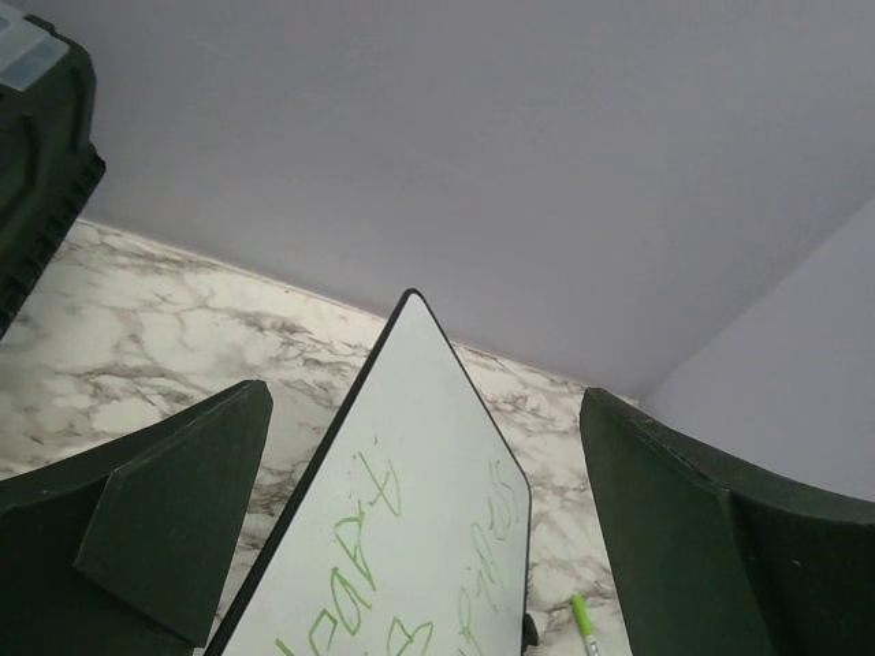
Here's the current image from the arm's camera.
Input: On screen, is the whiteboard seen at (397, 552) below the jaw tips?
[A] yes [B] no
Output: A
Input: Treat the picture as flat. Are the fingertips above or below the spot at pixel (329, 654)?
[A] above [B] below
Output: A
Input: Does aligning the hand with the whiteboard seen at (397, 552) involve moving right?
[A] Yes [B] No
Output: B
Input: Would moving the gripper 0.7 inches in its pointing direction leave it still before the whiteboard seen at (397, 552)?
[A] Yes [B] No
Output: A
